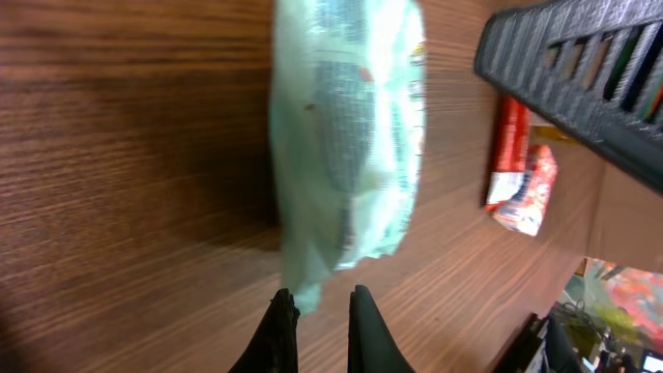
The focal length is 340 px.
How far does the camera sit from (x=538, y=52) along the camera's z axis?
0.279ft

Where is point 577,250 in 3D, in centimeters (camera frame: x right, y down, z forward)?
(46.3, 11.9, 63.0)

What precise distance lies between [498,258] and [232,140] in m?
0.301

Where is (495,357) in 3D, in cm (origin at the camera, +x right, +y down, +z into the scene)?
(19.2, 20.1, 39.2)

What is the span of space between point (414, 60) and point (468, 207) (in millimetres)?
157

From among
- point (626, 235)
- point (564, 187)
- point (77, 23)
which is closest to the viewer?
point (77, 23)

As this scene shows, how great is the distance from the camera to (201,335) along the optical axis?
0.121 metres

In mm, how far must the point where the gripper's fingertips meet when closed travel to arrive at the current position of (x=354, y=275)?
82

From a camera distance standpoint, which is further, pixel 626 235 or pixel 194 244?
pixel 626 235

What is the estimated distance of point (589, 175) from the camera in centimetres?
56.7

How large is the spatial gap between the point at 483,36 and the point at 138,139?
3.93 inches

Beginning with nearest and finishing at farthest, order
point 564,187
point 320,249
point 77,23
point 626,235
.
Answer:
point 77,23 → point 320,249 → point 564,187 → point 626,235

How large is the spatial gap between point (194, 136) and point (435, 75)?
14.2 cm

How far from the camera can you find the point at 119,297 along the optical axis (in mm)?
100

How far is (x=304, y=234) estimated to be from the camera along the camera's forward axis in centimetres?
11.3

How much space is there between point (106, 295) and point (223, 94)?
0.070 metres

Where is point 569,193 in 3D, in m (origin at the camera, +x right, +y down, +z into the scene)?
(0.346, 0.009, 0.487)

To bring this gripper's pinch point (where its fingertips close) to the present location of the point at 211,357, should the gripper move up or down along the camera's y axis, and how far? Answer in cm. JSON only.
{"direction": "down", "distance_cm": 3.1}

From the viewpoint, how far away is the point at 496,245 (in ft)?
1.033

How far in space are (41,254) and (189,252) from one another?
38mm

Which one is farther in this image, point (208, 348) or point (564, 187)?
point (564, 187)

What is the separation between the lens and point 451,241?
246 millimetres

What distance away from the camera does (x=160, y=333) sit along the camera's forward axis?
110mm

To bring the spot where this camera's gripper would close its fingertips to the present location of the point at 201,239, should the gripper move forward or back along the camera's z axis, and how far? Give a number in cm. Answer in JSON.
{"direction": "forward", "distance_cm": 1.9}

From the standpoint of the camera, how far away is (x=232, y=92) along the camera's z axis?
11.2 cm

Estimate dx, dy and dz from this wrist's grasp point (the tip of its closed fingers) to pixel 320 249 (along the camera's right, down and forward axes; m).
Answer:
(-0.003, -0.014, 0.014)

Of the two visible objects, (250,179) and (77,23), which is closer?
(77,23)
